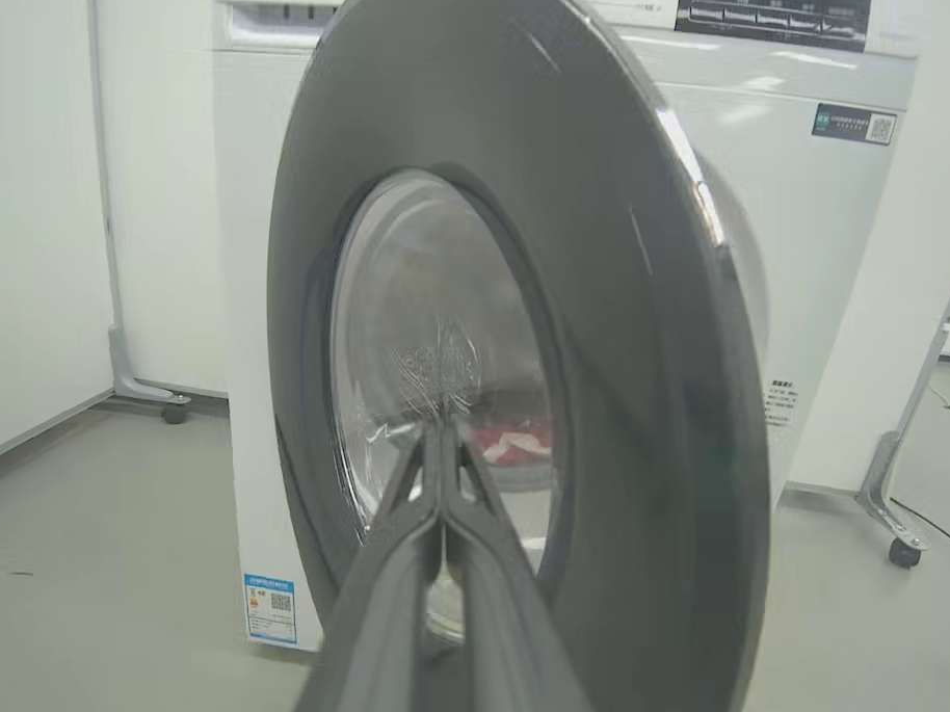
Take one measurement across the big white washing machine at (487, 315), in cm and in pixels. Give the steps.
True size ≈ 57.7 cm
Edges: (229, 315), (841, 315)
Apparent size = 841 - 229 = 612 px
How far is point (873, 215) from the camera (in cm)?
41.2
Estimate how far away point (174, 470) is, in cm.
107.0
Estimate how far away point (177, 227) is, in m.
1.089
